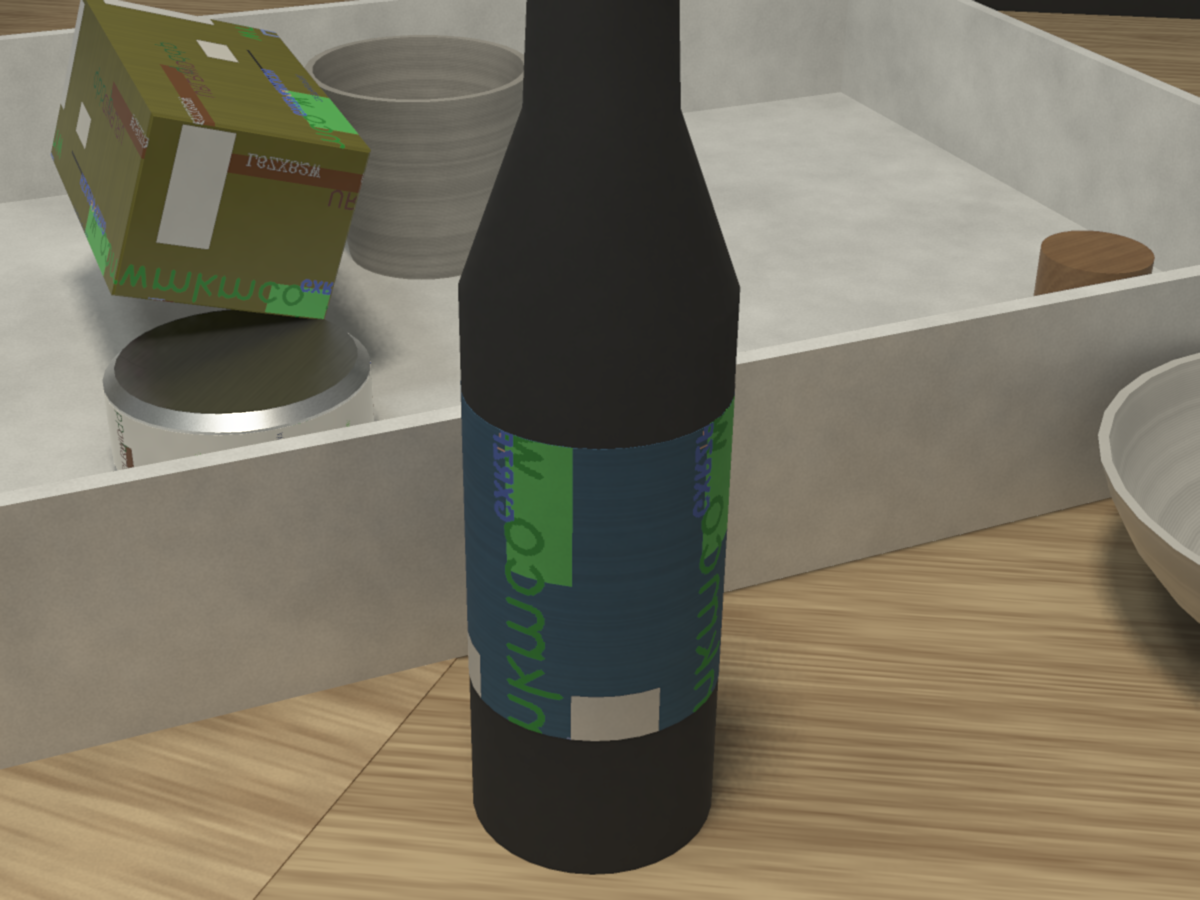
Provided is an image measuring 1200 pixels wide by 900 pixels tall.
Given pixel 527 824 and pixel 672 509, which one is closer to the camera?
pixel 672 509

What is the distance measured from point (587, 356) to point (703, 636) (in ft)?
0.268

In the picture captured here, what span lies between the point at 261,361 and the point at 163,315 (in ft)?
0.423

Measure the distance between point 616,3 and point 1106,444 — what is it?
0.232 meters

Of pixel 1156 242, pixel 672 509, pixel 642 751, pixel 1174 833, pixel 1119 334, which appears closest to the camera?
pixel 672 509

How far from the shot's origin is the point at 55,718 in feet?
1.446

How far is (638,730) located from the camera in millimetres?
393

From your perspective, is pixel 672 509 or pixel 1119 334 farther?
pixel 1119 334

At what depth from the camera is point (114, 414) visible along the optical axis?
1.781 ft

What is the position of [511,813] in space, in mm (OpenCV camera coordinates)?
(-21, 86, 411)

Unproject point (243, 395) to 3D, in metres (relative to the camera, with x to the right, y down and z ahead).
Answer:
(-0.110, -0.017, 0.539)

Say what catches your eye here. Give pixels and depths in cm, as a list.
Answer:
- can (232, 385): 54.4 cm
- cup (423, 143): 66.6 cm

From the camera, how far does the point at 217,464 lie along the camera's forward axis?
427 millimetres

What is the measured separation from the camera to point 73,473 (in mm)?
565

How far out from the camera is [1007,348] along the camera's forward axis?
517mm

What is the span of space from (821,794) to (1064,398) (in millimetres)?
167

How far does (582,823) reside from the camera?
1.326 ft

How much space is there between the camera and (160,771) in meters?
0.441
